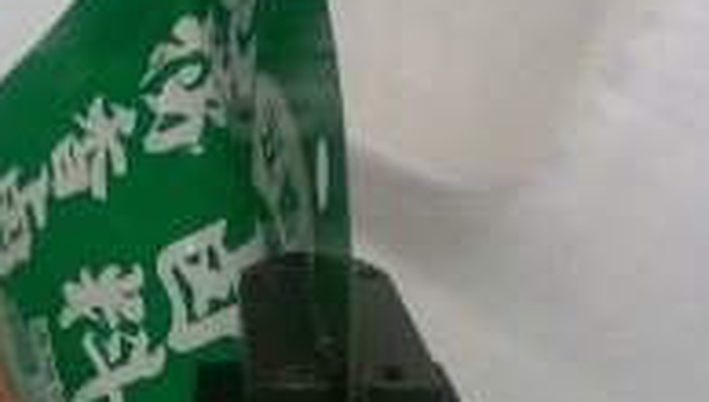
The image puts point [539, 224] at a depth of 0.26 m.
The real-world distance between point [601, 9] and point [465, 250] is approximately 0.08 m.
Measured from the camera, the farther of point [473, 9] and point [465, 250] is point [465, 250].
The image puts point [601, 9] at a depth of 0.20 m.
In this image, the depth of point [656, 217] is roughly 0.26 m.
